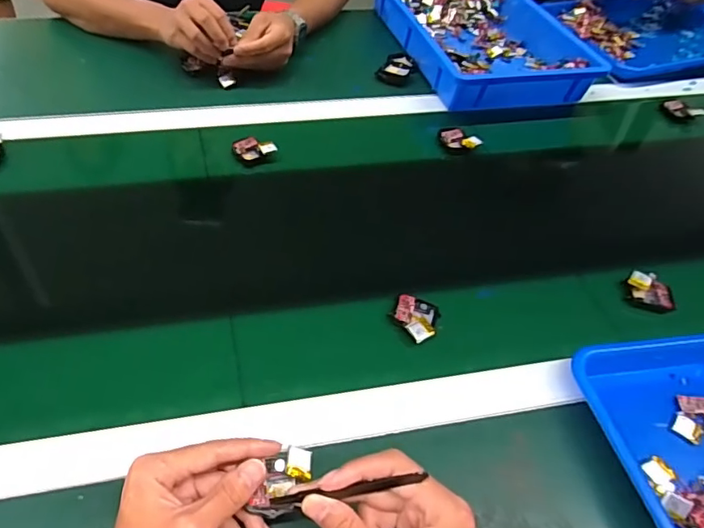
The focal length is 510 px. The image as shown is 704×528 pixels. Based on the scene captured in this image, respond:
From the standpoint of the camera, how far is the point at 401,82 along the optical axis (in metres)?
0.790

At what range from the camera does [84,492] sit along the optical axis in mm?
365

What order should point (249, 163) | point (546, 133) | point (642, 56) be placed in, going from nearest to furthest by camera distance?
point (249, 163) < point (546, 133) < point (642, 56)

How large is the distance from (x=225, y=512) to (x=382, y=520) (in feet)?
0.341

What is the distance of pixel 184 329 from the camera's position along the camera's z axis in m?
0.454

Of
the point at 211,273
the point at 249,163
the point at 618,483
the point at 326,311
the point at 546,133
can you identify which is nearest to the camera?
the point at 618,483

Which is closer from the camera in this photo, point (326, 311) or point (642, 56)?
point (326, 311)

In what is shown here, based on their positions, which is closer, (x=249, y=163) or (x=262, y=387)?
(x=262, y=387)

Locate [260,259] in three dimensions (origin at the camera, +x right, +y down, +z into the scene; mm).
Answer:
(-131, -6, 697)

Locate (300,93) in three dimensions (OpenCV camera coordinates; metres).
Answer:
(-0.079, -0.251, 0.735)

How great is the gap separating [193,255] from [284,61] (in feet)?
1.026

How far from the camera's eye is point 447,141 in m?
0.716

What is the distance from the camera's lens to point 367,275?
25.93 inches

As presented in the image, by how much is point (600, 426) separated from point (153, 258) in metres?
0.572

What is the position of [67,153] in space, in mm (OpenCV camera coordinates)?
(-366, -142, 598)

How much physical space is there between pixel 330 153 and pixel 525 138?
0.306 metres

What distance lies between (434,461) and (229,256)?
394mm

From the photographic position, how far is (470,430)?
457 mm

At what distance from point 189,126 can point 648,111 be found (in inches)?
27.92

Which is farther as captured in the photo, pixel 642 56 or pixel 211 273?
pixel 642 56

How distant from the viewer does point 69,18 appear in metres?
0.753

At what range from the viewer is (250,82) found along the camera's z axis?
0.739 meters

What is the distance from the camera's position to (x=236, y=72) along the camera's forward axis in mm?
731
